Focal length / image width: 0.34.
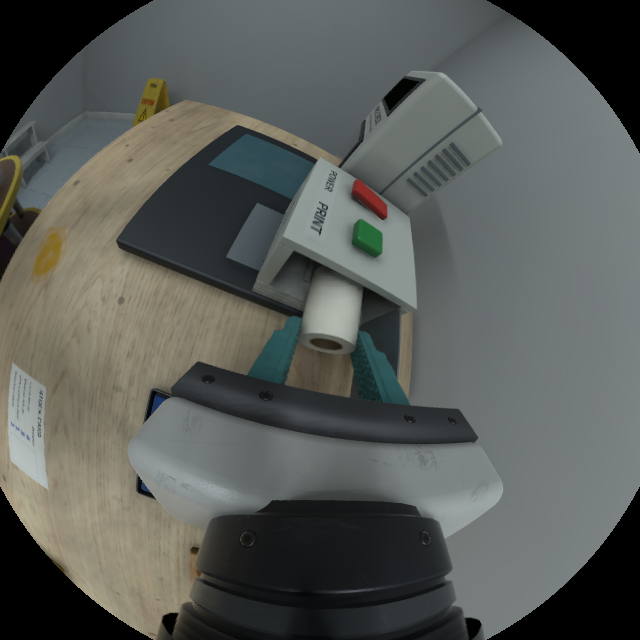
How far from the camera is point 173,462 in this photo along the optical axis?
33 mm

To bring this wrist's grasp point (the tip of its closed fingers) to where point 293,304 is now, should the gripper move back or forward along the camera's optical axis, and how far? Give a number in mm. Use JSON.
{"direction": "forward", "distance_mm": 36}

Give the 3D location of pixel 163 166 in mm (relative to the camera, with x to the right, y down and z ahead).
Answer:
(-234, -229, 206)

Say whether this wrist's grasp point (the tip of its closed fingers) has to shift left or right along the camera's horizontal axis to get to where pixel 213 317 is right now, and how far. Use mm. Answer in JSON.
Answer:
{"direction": "left", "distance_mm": 115}

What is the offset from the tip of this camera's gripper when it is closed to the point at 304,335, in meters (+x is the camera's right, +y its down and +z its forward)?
(-0.018, -0.003, -0.020)

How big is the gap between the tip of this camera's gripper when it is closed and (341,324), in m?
0.031

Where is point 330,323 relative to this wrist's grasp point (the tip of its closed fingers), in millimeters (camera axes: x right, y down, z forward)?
(2, -12, -28)

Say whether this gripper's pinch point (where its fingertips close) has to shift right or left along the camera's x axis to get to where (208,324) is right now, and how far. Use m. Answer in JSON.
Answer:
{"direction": "left", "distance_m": 0.119}

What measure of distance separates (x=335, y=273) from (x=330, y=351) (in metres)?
0.068

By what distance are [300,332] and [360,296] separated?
0.059 metres

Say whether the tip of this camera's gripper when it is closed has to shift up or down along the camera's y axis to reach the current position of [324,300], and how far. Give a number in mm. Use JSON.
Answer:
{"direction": "up", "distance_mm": 29}

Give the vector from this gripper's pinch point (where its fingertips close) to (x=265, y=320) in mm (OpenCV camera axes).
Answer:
(-65, -14, 47)

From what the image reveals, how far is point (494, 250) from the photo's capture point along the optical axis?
243 mm

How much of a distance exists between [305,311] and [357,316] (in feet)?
0.138

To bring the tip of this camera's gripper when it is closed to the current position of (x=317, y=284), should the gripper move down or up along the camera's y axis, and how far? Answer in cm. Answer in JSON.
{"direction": "up", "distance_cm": 4.4}

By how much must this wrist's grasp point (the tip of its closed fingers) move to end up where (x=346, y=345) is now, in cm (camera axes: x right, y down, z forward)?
(1.5, 0.5, -1.8)

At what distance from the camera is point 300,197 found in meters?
0.151

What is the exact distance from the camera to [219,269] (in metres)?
0.198

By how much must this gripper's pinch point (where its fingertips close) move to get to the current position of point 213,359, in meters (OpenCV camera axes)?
(-0.110, 0.024, 0.009)

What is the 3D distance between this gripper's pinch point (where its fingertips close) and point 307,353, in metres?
0.068
